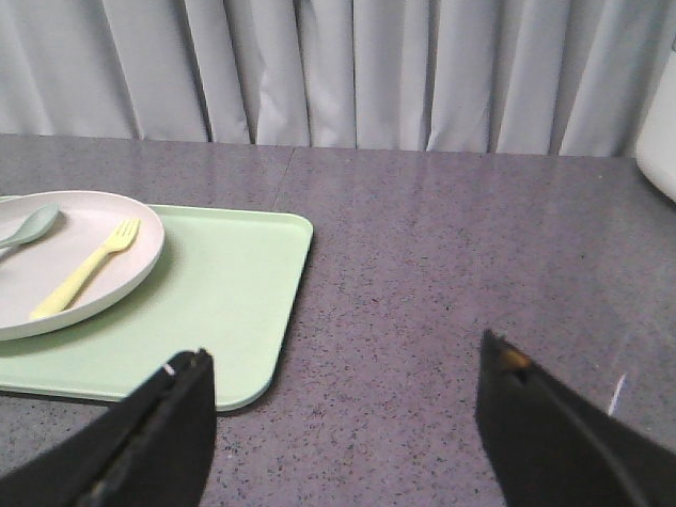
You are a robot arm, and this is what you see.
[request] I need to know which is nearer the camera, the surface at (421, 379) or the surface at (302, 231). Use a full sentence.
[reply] Depth-wise, of the surface at (421, 379) and the surface at (302, 231), the nearer is the surface at (421, 379).
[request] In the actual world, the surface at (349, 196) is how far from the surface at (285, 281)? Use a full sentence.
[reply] Measured in 3D, the distance from the surface at (349, 196) to the surface at (285, 281) is 7.3 inches.
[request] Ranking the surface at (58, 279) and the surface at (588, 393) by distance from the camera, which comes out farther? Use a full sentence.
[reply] In this photo, of the surface at (58, 279) and the surface at (588, 393), the more distant one is the surface at (58, 279).
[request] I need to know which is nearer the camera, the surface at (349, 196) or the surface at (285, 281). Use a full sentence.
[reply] Between the surface at (285, 281) and the surface at (349, 196), the nearer to the camera turns out to be the surface at (285, 281).
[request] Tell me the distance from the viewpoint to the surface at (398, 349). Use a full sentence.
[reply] In camera coordinates, the surface at (398, 349) has a depth of 16.6 inches.
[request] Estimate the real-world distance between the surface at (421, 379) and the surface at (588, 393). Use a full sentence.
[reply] The estimated distance from the surface at (588, 393) to the surface at (421, 379) is 4.7 inches.
